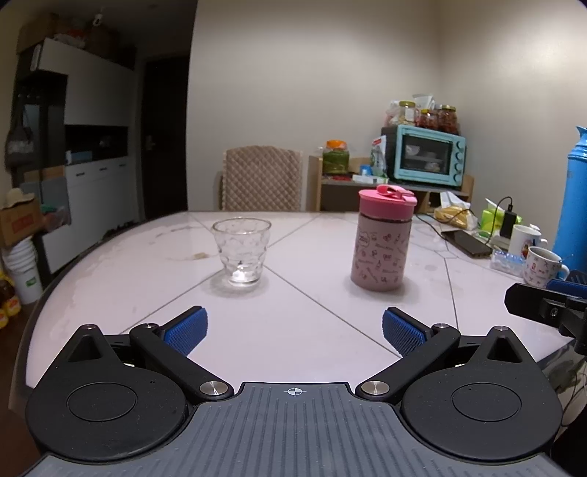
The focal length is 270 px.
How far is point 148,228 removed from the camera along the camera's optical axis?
0.654 m

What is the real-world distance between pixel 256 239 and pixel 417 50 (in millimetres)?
1780

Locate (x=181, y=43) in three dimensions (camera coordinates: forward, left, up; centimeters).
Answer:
(225.9, 126.0, 220.2)

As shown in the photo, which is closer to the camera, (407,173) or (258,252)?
(258,252)

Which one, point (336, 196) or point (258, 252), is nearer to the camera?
point (258, 252)

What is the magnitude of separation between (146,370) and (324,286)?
0.364 metres

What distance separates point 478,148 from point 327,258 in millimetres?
1259

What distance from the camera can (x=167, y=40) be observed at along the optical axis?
223.1 centimetres

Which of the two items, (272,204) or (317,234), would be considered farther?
(272,204)

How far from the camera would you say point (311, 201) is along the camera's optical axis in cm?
150.3

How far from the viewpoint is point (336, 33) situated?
129.1 centimetres

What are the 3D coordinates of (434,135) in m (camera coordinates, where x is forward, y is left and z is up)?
(1.242, -0.735, 0.562)

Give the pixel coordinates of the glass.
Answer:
(241, 251)

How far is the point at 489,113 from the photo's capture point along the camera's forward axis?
3.387ft

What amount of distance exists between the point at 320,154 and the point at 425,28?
1220 millimetres

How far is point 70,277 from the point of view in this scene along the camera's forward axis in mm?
370

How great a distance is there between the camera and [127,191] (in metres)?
2.671

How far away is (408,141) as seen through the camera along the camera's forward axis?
1273 millimetres
